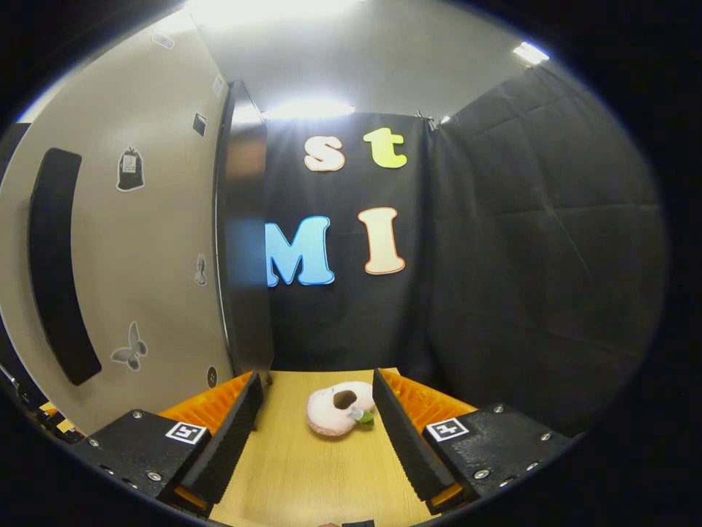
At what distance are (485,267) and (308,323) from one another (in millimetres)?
698

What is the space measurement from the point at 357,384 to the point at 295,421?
0.632 ft

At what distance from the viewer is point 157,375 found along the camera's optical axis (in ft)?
0.486

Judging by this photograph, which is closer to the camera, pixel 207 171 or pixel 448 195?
pixel 207 171

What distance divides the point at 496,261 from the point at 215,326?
2.582ft

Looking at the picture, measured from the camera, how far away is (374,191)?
3.152ft

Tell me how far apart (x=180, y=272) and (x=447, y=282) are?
2.780 feet

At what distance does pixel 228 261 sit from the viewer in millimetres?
342

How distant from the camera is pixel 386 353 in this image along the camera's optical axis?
0.896 metres

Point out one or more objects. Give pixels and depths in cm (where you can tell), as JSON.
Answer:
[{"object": "cabinet door", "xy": [138, 256], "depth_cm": 15.2}, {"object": "pinkish soft toy", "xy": [336, 410], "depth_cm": 41.4}, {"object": "long dark handle", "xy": [55, 268]}]

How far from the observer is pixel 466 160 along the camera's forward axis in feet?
2.588

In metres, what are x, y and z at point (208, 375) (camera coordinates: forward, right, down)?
(0.254, -0.200, 0.186)

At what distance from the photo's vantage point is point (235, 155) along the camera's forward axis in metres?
0.357

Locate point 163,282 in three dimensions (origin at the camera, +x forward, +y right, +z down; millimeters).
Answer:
(192, -201, 23)

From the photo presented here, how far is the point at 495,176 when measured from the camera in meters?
0.668

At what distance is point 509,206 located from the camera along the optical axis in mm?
625

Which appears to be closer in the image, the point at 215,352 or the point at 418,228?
the point at 215,352

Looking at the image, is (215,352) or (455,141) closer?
(215,352)
